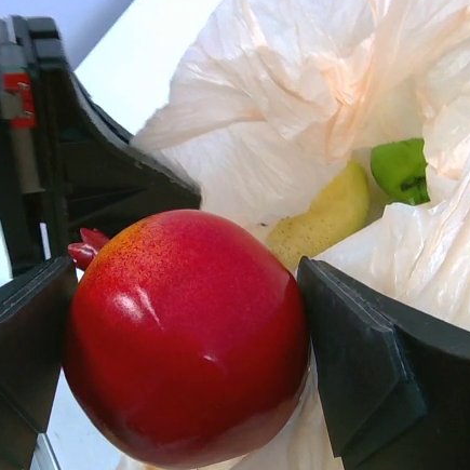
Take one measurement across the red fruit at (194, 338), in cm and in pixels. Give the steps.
Real size ~ 6.6 cm
Edge pixels: (67, 338), (307, 338)
Size in pixels = 307 - 67 = 240 px
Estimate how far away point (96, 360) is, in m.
0.11
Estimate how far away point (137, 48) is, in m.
0.53
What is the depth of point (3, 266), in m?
0.51
